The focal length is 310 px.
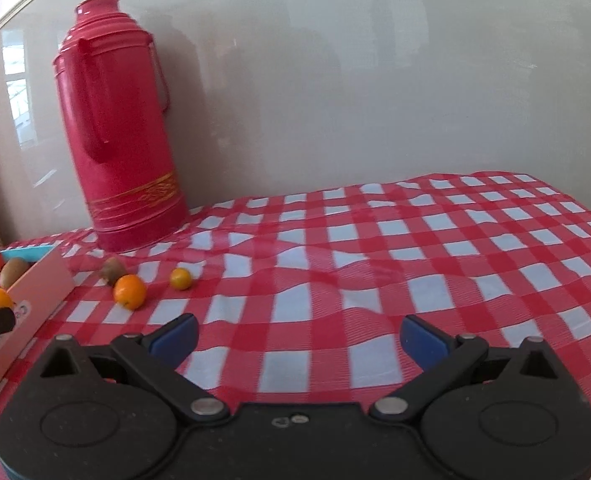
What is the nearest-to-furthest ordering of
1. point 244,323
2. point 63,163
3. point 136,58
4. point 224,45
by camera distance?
point 244,323
point 136,58
point 224,45
point 63,163

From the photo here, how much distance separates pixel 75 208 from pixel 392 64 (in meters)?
0.633

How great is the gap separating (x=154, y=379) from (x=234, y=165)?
0.441 meters

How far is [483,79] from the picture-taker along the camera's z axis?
38.8 centimetres

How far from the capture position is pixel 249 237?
0.334 metres

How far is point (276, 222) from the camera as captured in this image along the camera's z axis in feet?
1.239

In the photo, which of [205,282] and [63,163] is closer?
[205,282]

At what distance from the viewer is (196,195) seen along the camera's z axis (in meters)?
0.497

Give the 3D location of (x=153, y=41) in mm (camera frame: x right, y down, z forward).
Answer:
(-193, -268, 327)

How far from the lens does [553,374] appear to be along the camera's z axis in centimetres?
5.7

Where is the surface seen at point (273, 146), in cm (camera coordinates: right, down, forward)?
(-3.3, -14.1, 46.0)

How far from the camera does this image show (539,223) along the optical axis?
28.0 centimetres

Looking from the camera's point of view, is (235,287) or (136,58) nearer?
(235,287)

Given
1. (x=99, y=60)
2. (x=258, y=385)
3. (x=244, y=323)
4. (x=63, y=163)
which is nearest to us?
(x=258, y=385)

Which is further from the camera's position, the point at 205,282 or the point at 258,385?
the point at 205,282

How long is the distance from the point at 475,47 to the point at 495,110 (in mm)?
112

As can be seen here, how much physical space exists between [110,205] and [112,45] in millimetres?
203

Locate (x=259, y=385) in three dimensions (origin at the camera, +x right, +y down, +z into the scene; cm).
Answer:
(-2.2, 8.7, 17.2)

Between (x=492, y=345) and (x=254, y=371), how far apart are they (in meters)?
0.154

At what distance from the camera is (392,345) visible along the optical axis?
179 mm

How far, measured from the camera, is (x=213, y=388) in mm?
173

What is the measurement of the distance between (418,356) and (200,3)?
1.684ft

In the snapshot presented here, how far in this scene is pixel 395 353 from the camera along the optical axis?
0.174m
